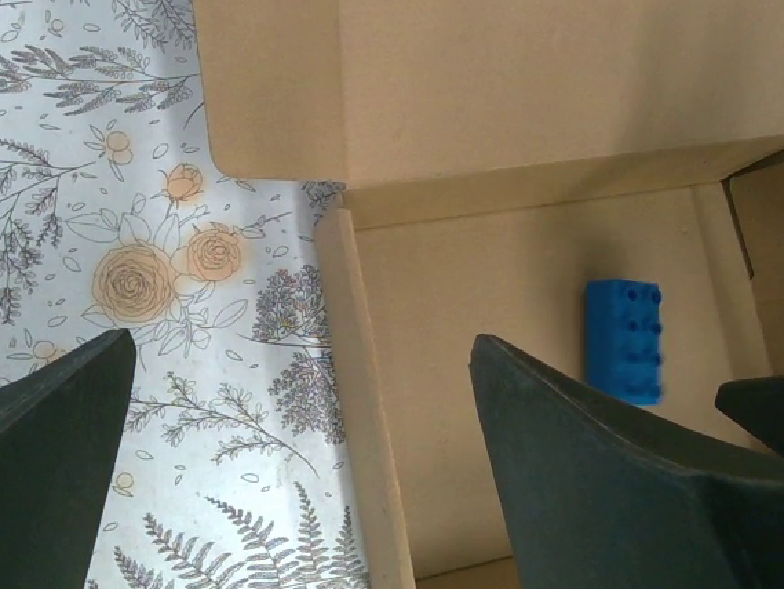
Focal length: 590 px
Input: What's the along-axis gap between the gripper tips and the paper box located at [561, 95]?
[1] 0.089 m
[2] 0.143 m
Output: [2]
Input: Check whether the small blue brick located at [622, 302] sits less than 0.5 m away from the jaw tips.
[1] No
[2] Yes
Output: [2]
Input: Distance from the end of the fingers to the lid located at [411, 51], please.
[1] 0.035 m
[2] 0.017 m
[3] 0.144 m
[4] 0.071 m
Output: [3]
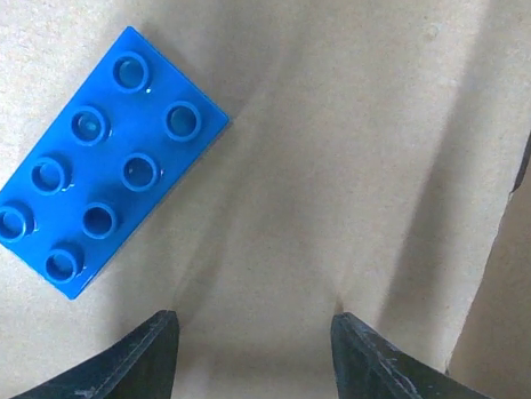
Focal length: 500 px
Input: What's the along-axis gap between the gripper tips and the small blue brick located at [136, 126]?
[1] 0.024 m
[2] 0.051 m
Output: [1]
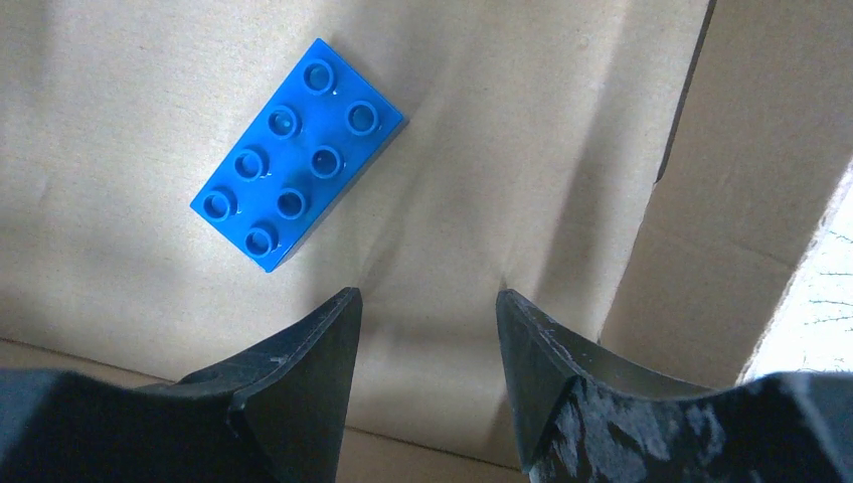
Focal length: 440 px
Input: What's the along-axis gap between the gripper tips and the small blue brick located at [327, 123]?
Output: 0.026 m
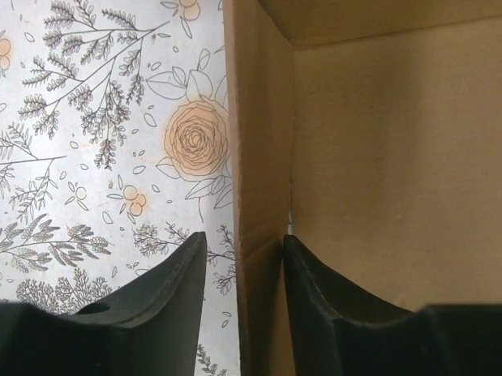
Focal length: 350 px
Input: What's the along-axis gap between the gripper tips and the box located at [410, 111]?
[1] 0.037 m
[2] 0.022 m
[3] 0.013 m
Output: [1]
